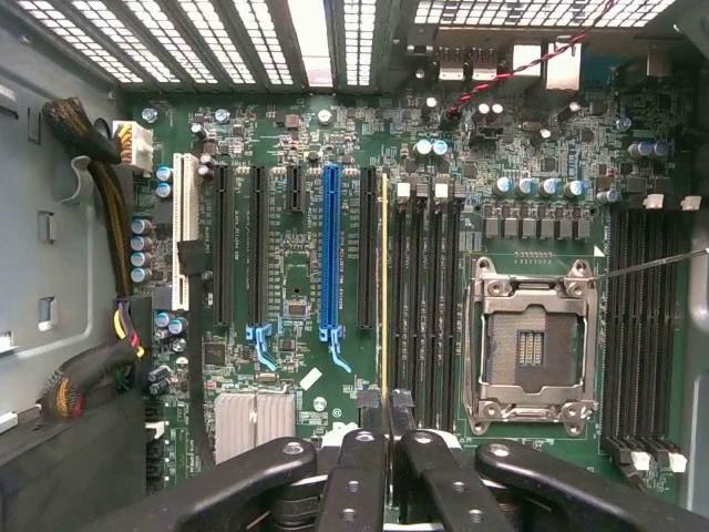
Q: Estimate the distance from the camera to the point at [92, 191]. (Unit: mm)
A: about 224 millimetres
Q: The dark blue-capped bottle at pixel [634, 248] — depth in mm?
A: not in the image
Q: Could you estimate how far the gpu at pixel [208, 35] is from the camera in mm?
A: no gpu in view
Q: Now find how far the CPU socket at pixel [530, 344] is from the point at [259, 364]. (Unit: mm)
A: about 156 millimetres
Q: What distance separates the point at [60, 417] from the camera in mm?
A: about 183 millimetres
